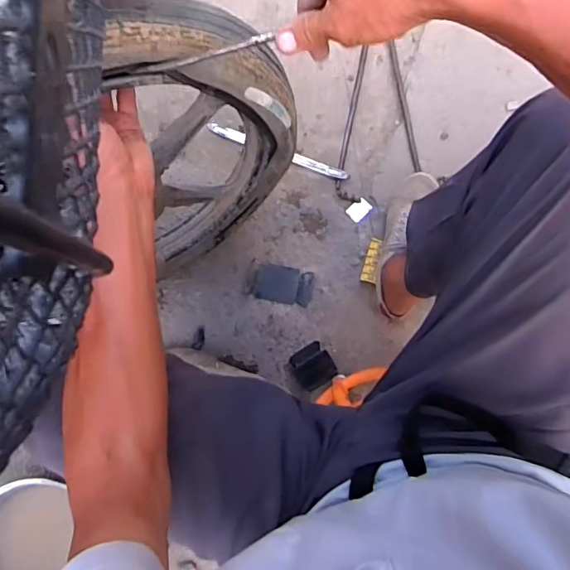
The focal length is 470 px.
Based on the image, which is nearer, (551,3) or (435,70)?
(551,3)

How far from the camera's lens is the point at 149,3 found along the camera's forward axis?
0.42m

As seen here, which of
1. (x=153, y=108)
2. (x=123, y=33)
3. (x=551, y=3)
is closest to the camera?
(x=551, y=3)

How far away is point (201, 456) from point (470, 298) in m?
0.33

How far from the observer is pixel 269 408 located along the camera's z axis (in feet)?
1.79

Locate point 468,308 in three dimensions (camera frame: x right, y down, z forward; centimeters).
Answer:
(19.5, 2.5, 50.0)

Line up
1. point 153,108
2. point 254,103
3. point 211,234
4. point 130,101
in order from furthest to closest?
point 153,108 > point 211,234 > point 254,103 > point 130,101

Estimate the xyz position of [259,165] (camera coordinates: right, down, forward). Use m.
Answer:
(-0.039, -0.183, 0.720)

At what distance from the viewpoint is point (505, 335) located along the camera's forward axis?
479 mm

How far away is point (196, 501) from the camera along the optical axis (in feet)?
1.55

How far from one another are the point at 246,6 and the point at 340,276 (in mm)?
549

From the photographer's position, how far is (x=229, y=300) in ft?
2.94

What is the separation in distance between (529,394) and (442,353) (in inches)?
3.69

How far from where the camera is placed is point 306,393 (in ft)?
2.90

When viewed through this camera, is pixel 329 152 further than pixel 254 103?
Yes

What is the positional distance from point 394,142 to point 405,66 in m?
0.15

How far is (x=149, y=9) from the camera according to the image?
16.20 inches

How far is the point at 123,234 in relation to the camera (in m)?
0.42

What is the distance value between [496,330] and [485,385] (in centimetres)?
6.1

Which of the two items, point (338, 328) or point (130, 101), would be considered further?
point (338, 328)

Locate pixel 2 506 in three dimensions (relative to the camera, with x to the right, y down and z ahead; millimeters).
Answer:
(-510, 401, 851)

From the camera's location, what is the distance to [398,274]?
31.63 inches

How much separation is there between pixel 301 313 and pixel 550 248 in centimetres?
51.0
